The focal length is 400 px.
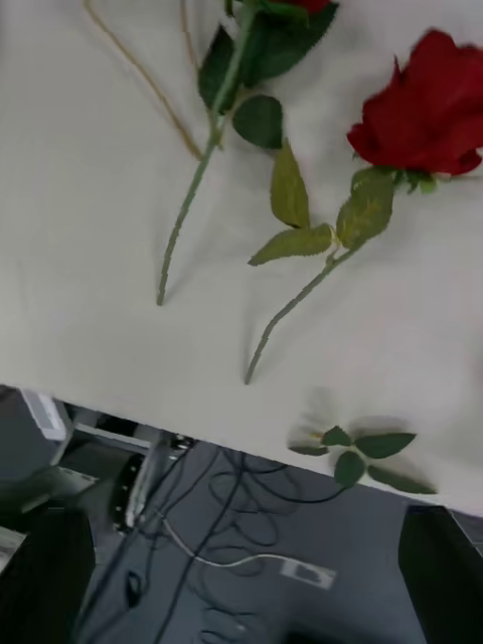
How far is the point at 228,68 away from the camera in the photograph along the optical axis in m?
0.258

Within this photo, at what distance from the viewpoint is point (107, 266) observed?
377 mm

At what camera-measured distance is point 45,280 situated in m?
0.404

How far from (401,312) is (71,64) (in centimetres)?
32.3

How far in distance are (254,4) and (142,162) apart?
13.9 cm

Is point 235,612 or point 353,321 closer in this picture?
point 353,321

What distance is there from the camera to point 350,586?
169.4cm

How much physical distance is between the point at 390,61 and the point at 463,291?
0.169m

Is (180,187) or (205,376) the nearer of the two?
(180,187)

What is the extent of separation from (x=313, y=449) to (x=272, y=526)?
1.439m

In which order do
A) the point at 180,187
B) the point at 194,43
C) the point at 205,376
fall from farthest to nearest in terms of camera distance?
the point at 205,376, the point at 180,187, the point at 194,43

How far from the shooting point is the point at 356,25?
24.4cm

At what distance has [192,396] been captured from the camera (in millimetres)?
425

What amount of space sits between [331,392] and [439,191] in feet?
0.639

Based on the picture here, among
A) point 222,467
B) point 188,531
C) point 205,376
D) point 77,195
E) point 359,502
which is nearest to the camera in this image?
point 77,195

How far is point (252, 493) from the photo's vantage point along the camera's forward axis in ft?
5.249

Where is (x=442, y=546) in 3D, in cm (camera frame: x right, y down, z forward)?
(4.6, 5.0, 8.7)

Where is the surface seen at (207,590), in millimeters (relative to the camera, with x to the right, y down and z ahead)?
(-146, 1370, 2009)

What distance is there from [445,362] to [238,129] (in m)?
0.249

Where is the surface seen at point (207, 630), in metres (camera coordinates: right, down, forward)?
(-0.160, 1.725, 2.194)

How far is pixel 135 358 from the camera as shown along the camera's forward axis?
422 millimetres

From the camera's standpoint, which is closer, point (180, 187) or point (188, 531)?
point (180, 187)

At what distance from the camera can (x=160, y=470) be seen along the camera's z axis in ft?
2.423
